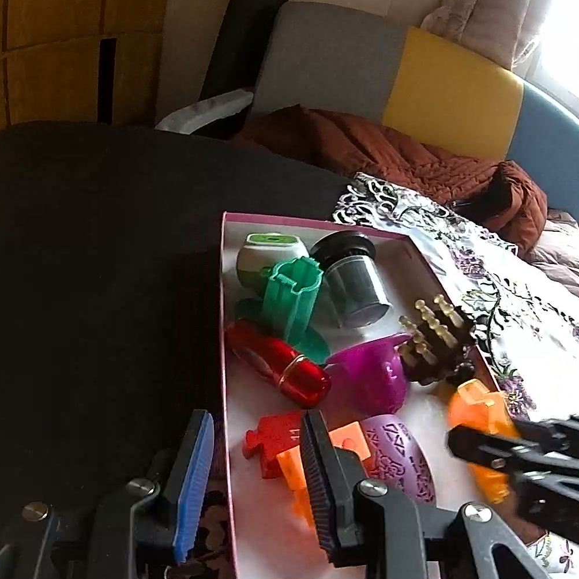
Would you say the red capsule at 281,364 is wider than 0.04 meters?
no
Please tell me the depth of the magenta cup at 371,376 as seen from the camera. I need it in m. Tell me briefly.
0.201 meters or so.
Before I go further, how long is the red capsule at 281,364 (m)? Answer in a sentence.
It measures roughly 0.073 meters.
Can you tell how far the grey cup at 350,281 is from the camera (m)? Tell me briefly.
Maybe 0.244 meters.
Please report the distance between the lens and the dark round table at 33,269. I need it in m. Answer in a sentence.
It's roughly 0.258 meters from the lens.
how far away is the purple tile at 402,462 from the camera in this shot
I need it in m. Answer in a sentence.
That's 0.165 meters.
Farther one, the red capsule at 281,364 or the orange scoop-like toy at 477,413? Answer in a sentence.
It's the red capsule.
